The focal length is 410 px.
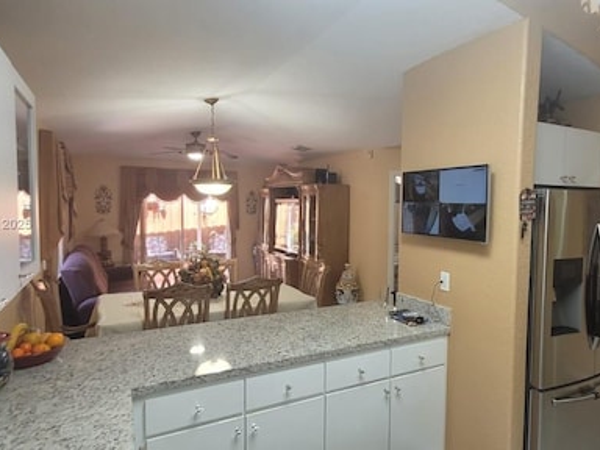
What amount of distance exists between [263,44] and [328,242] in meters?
3.40

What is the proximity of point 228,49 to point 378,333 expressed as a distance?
175 cm

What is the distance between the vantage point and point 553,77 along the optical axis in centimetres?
244

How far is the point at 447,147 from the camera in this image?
7.31ft

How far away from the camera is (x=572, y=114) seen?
2.76 metres

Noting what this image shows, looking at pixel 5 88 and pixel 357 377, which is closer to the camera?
pixel 5 88

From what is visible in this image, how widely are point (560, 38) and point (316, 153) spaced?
4.08 m

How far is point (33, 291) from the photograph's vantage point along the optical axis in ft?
10.2

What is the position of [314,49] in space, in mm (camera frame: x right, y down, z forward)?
(95, -1018, 2362)

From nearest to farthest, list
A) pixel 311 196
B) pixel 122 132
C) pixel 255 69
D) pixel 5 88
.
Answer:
1. pixel 5 88
2. pixel 255 69
3. pixel 122 132
4. pixel 311 196

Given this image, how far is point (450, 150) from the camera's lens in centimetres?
220

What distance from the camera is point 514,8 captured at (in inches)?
69.7

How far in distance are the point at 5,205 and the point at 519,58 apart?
6.89 ft

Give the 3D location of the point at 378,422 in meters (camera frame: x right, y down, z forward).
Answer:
(0.41, 1.02, 2.07)

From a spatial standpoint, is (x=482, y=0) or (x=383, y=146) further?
(x=383, y=146)

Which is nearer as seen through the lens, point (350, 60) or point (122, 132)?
point (350, 60)

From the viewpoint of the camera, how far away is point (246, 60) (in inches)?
97.9

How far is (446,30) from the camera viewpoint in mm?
2032

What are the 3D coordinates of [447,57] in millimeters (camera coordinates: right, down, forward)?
(834, -941, 2226)

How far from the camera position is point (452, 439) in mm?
2270

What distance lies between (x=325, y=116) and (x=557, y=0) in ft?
7.24

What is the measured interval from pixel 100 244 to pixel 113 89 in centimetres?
393

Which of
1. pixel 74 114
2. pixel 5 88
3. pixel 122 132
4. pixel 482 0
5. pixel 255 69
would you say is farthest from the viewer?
pixel 122 132
